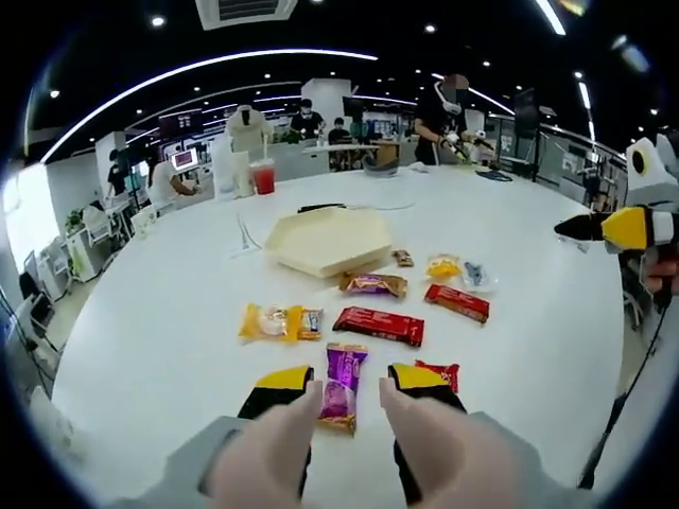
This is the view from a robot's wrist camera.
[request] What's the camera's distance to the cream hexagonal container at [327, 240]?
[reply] 39.5 centimetres
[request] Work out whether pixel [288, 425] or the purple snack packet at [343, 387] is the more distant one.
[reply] the purple snack packet at [343, 387]
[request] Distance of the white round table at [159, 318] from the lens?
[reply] 23.9 centimetres
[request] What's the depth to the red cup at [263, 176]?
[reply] 71.7 centimetres
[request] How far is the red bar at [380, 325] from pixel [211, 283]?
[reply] 26.8 centimetres
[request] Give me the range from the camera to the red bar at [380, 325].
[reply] 22.3 centimetres
